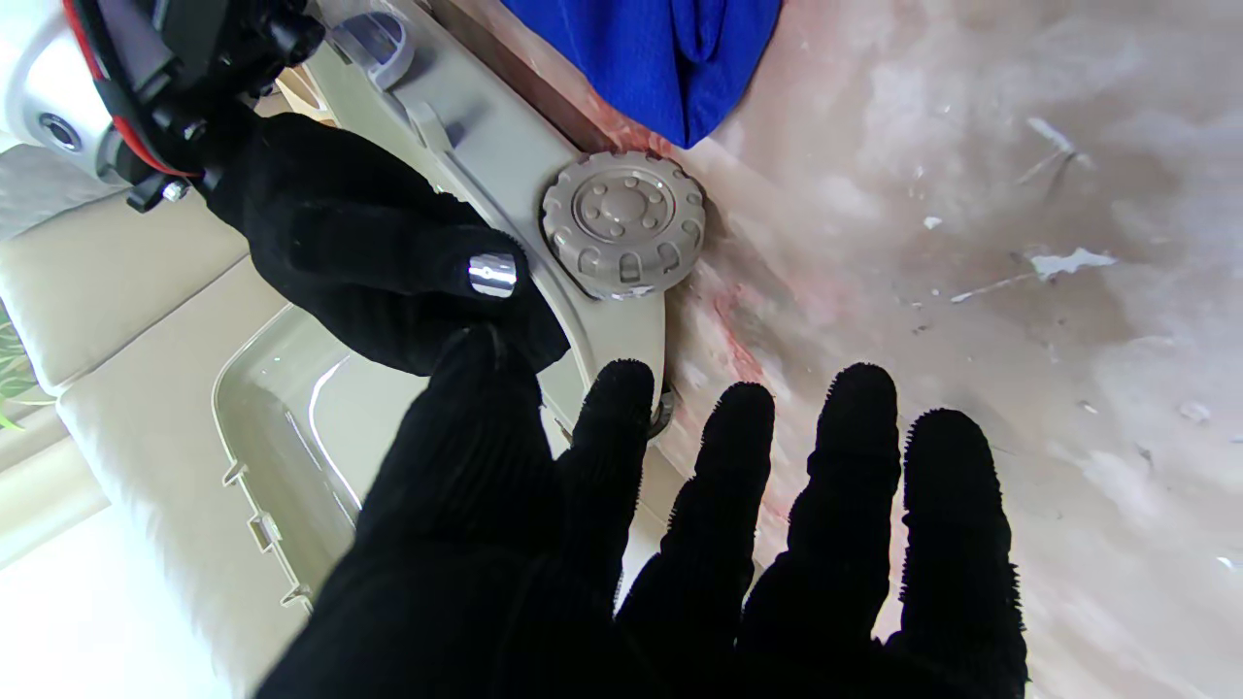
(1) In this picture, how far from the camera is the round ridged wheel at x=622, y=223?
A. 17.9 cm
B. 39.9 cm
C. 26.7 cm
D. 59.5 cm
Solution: A.
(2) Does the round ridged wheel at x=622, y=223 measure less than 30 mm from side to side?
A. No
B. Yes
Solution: A.
